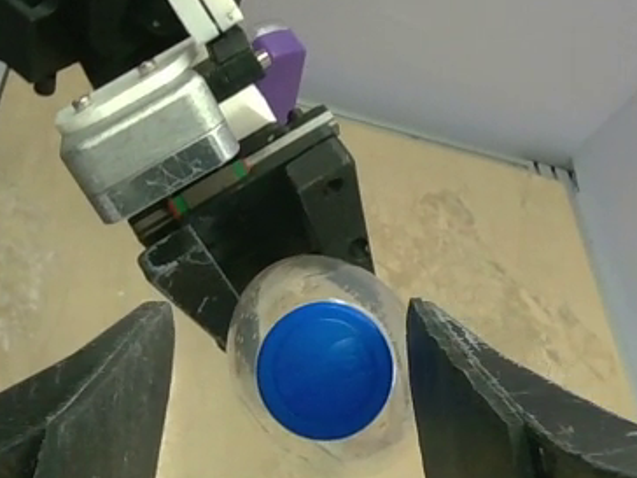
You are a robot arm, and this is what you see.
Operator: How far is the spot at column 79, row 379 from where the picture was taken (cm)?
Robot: 9.7
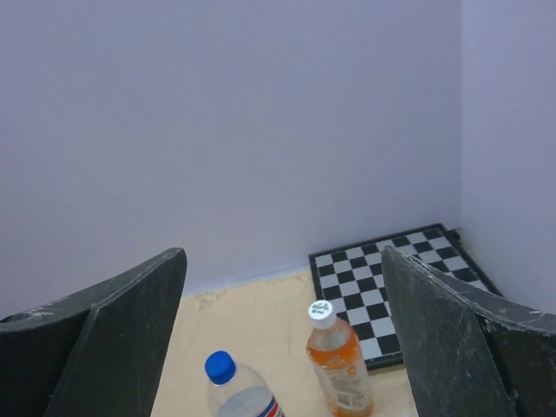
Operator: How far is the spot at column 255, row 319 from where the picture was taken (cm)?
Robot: 70.8
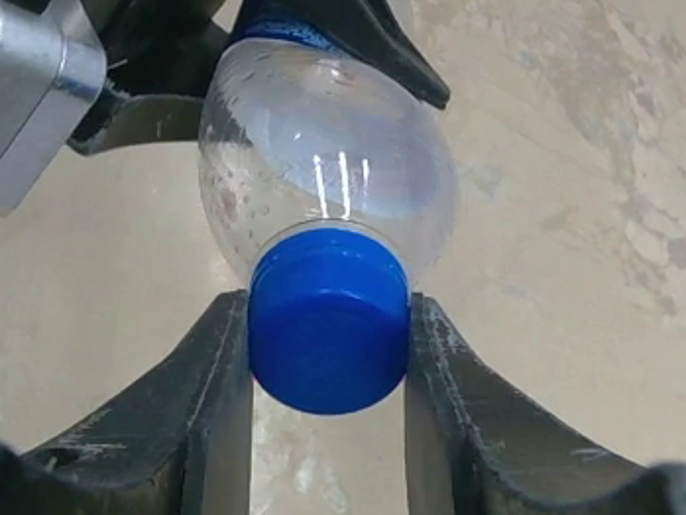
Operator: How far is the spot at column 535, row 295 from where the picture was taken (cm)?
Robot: 56.3
